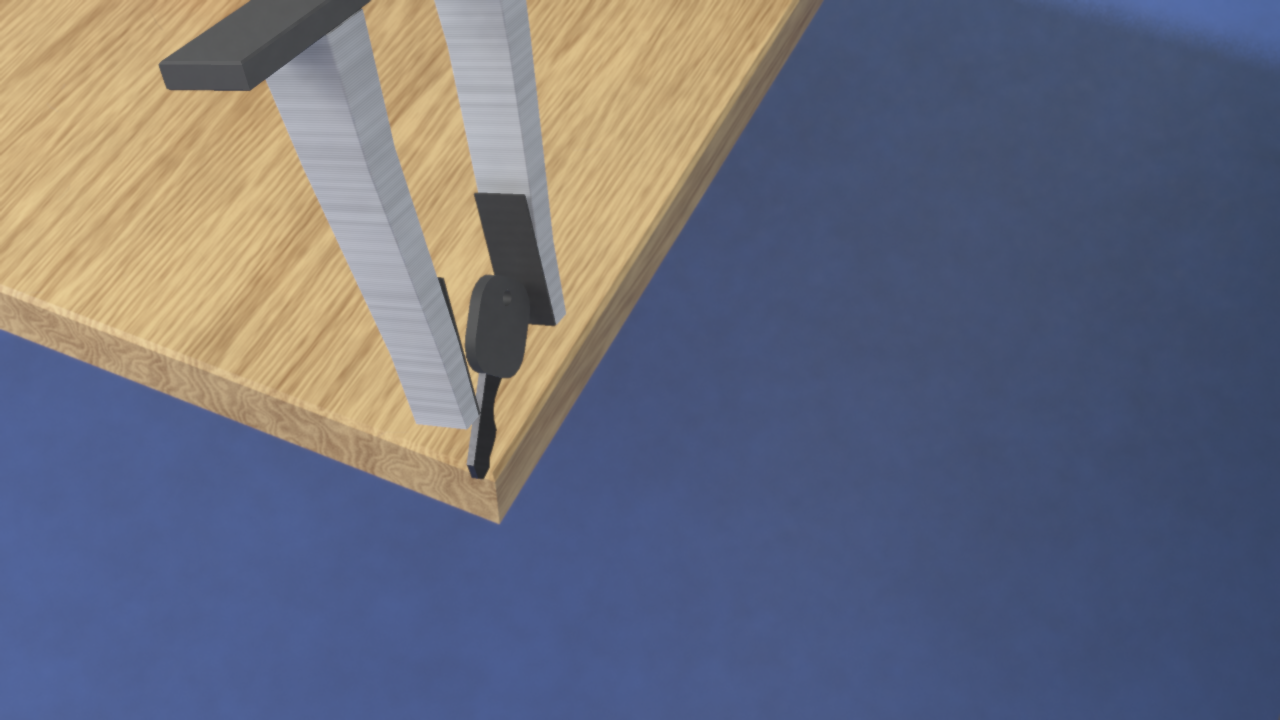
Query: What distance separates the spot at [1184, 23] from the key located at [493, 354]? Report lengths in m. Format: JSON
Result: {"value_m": 1.517}
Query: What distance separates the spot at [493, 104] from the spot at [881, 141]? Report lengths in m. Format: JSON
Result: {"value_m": 1.299}
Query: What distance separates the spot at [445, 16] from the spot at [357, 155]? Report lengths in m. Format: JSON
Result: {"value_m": 0.065}
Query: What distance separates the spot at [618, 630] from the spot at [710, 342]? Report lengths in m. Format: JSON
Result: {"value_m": 0.292}
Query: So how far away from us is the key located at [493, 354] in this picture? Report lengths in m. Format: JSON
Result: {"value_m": 0.438}
